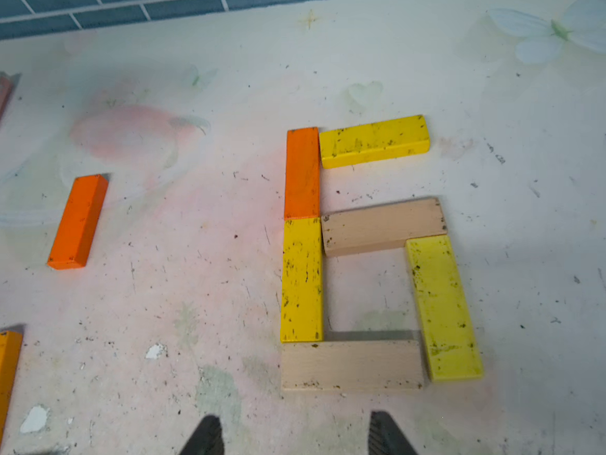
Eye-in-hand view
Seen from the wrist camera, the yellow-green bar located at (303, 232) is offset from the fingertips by 0.012 m right.
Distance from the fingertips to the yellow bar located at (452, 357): 0.161 m.
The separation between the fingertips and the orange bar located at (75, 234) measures 0.304 m.
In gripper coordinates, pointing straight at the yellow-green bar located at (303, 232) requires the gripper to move down.
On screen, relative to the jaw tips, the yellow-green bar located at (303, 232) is higher.
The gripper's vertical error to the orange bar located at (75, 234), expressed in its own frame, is 0.063 m down.
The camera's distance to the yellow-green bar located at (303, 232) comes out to 0.276 m.
